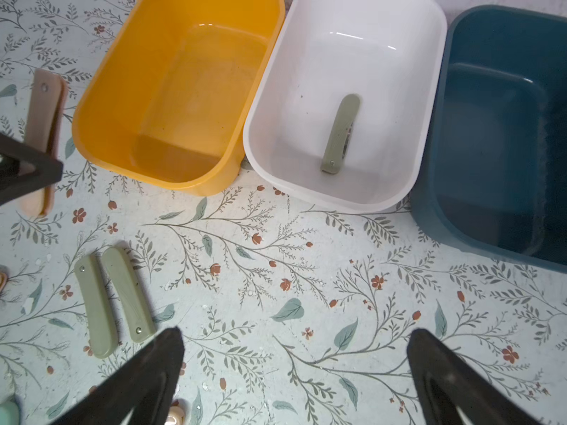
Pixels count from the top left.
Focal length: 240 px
Does the dark teal box located at x=433, y=147 lie farther from the camera than the spot at x=450, y=373? -> yes
Estimate the distance from the camera to the white box located at x=260, y=122. -> roughly 0.248 m
What's the range from the camera to the spot at x=488, y=156? -> roughly 0.266 m
Could you estimate how far the spot at x=252, y=279 is from the camera? -> roughly 0.261 m
Quick one: the spot at x=66, y=319 nearer the lens than the spot at x=56, y=16? -> yes
How far away does the spot at x=202, y=117 sit from the point where this was shot? -> roughly 0.307 m
